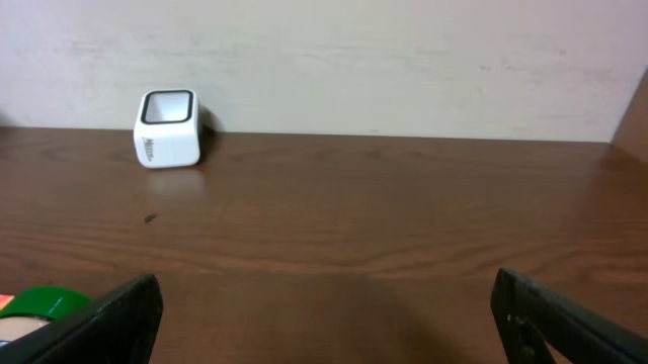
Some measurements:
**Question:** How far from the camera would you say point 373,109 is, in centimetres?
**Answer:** ~59.3 cm

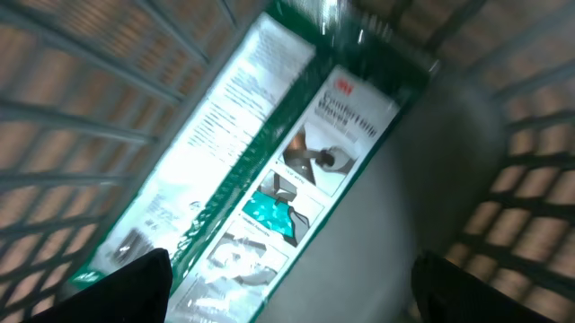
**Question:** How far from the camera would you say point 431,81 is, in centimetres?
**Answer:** ~21.6 cm

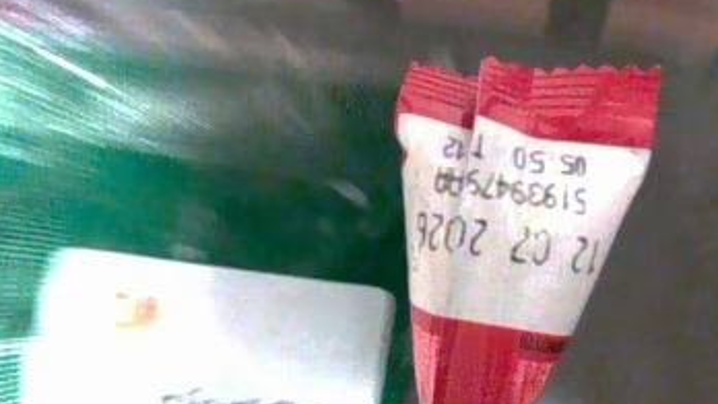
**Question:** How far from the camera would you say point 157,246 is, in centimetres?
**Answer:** ~13.7 cm

